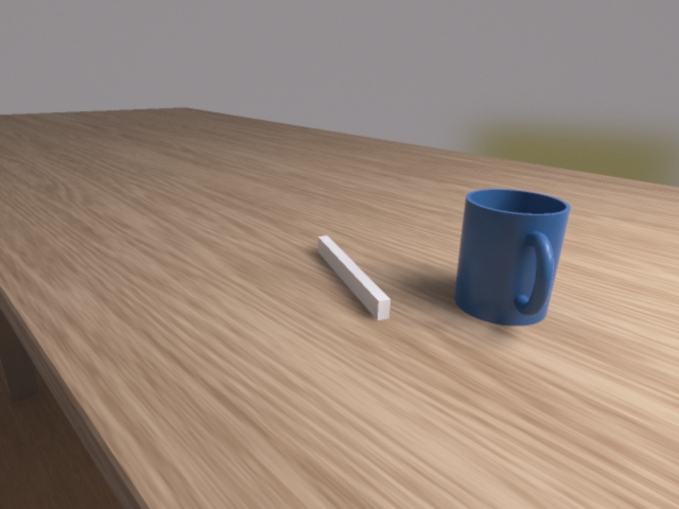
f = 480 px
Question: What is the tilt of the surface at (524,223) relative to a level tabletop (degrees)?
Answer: 90

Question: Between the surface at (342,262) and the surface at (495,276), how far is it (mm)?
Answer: 129

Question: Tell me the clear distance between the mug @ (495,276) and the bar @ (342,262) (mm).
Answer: 59

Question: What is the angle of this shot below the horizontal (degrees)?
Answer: 22

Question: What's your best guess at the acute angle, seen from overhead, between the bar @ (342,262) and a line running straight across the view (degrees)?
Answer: 70

